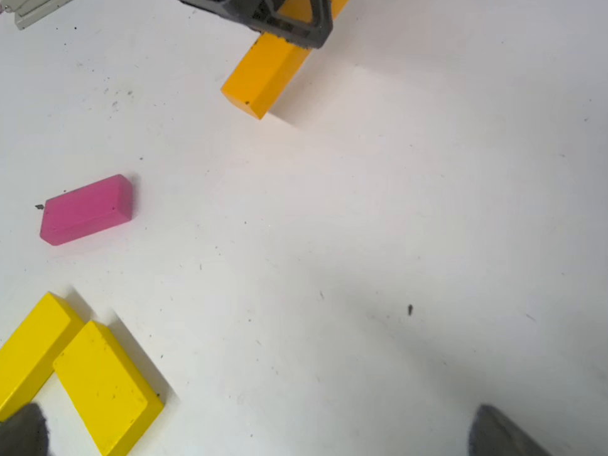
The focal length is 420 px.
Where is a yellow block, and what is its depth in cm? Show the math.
Position in the image: (117, 405)
Endpoints: (69, 343), (139, 438)
Apparent span = √((139 − 69)² + (438 − 343)²) = 118 px
True span ≈ 6.1 cm
Depth = focal length × true span ÷ apparent span = 420 × 6.1 ÷ 118 = 21.7 cm
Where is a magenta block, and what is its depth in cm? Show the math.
Position in the image: (92, 209)
Endpoints: (40, 227), (132, 194)
Apparent span = √((132 − 40)² + (227 − 194)²) = 98 px
True span ≈ 6.6 cm
Depth = focal length × true span ÷ apparent span = 420 × 6.6 ÷ 98 = 28.3 cm
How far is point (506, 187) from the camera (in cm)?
20.6
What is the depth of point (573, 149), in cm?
20.5
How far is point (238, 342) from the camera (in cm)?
21.3
